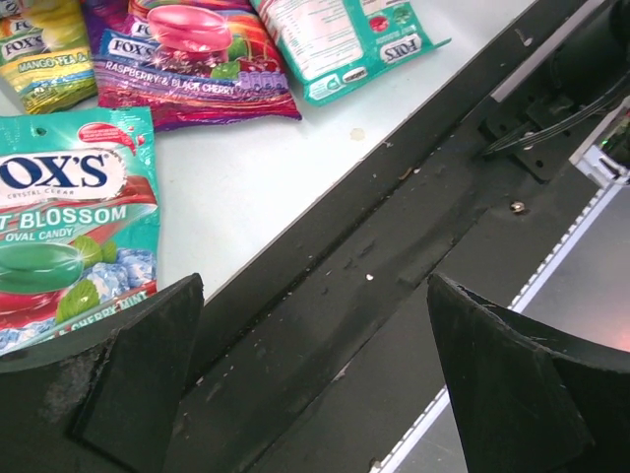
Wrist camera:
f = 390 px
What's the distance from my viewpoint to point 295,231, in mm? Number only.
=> 272
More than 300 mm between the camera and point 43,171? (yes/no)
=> No
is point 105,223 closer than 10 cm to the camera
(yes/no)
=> No
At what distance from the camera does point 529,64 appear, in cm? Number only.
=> 34.0
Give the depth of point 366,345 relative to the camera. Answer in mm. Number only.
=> 258
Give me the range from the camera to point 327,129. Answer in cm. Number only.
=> 29.2
